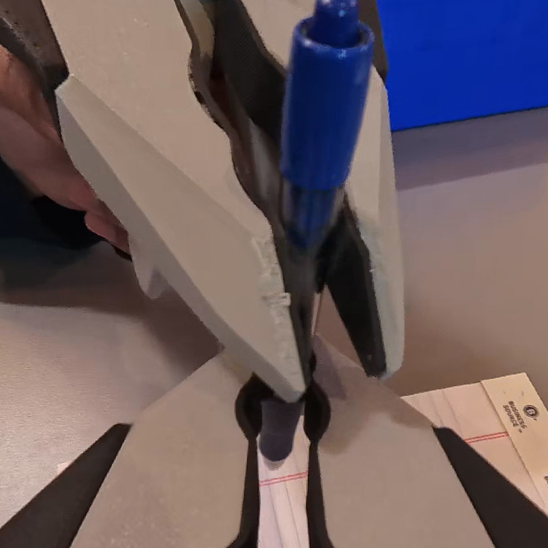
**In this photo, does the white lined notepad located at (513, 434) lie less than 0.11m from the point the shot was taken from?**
no

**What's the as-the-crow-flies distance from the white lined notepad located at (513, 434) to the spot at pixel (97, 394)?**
roughly 0.181m

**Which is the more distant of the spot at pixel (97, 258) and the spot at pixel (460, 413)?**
the spot at pixel (97, 258)

